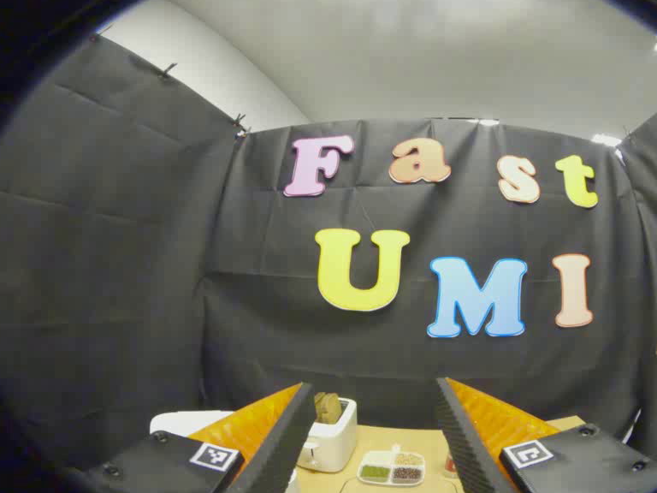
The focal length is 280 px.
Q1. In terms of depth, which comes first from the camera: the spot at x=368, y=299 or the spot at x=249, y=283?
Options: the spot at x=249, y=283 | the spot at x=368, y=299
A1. the spot at x=368, y=299

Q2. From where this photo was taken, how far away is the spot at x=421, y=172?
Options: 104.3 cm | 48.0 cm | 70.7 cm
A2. 104.3 cm

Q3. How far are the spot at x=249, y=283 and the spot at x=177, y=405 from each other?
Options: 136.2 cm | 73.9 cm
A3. 73.9 cm

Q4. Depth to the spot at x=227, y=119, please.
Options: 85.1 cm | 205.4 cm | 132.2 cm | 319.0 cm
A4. 132.2 cm

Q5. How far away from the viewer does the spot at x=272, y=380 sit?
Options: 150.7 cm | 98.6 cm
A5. 98.6 cm

